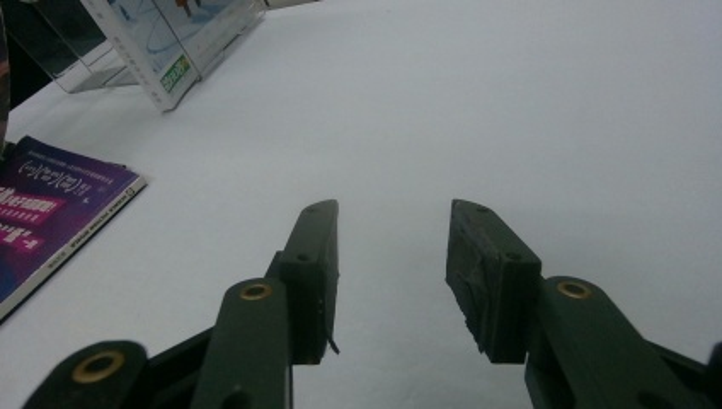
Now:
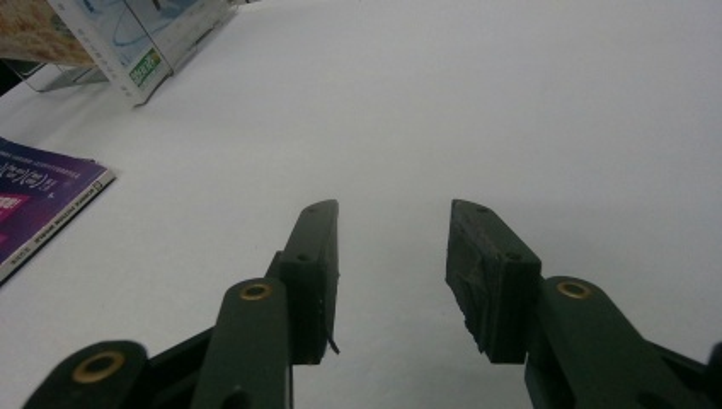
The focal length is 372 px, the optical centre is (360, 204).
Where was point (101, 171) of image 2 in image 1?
[133, 177]
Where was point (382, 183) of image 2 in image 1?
[416, 201]
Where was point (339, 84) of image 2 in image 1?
[370, 96]
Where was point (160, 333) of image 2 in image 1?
hidden
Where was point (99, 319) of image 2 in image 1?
[135, 328]
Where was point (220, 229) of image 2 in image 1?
[253, 242]
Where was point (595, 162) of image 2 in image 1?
[637, 190]
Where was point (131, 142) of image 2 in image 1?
[162, 148]
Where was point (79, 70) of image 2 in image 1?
[109, 72]
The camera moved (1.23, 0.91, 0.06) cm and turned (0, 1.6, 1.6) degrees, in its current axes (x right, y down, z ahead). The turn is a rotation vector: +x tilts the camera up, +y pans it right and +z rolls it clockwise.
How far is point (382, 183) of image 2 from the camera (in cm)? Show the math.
In image 1: (416, 201)
Lens distortion: small
With the camera's turn undone = (416, 201) rotated by (0, -1.6, -1.6) degrees = (405, 200)
Parallax in x = 405 - 382 = 23 px
Pixels from centre = 405 - 360 = 45 px
Depth = (focal length * move right - pixels from centre * move ahead) / parallax = (372 * 1.23 - 45 * 0.06) / 23 = (457.56 - 2.7) / 23 = 454.86 / 23 = 19.8 cm
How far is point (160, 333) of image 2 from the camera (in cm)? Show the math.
In image 1: hidden, so can't triangulate
Depth ≈ 16.9 cm
